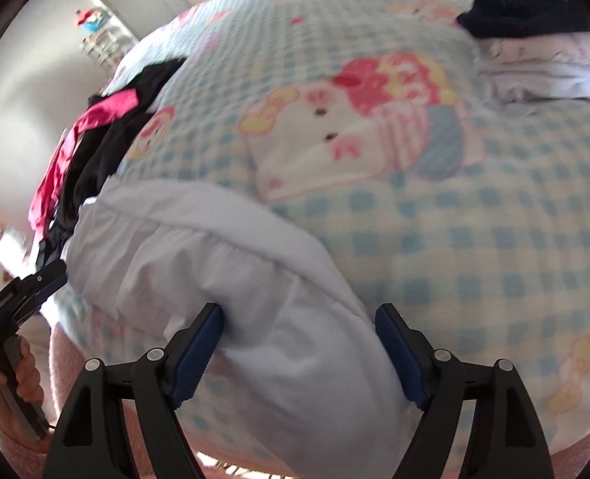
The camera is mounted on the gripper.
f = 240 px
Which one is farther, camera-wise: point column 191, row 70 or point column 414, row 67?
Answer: point column 191, row 70
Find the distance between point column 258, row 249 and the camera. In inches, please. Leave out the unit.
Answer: 4.9
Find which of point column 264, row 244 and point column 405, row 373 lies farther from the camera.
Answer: point column 264, row 244
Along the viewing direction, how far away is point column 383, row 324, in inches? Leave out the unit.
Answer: 4.0
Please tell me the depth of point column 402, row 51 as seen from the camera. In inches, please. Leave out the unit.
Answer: 8.1
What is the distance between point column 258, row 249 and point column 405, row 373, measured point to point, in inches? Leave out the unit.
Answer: 3.6
